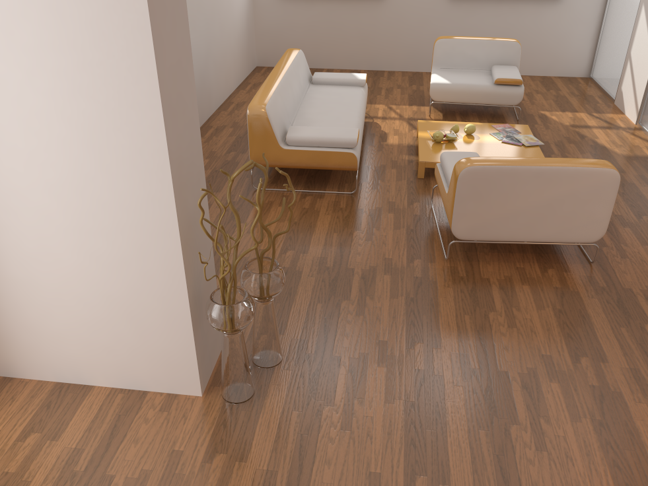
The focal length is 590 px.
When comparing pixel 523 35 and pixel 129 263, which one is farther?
pixel 523 35

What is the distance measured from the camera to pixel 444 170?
387 centimetres

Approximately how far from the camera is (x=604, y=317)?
3.15 meters

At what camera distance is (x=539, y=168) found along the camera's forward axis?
10.7ft

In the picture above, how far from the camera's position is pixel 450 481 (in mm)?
2264

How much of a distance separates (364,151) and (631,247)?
232cm

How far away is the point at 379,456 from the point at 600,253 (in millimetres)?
2192

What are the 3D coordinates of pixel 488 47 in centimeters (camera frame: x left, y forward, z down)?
(-174, 620, -207)

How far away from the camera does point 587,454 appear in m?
2.38

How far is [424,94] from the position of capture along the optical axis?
265 inches

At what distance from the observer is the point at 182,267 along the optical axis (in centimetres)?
229

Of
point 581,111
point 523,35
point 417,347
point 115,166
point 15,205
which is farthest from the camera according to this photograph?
point 523,35

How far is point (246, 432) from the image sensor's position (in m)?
2.47

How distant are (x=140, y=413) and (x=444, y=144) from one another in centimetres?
339

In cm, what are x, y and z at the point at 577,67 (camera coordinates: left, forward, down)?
(-318, 734, -220)

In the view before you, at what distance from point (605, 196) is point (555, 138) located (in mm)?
2360

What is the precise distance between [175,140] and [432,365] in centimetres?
160

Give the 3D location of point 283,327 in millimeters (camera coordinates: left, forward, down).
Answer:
(214, 3068, 444)

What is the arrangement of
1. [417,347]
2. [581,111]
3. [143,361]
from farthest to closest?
[581,111] > [417,347] > [143,361]

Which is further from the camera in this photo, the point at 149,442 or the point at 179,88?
the point at 149,442

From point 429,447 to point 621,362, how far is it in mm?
1133

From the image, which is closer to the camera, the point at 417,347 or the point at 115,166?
the point at 115,166

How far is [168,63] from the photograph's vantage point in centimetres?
200
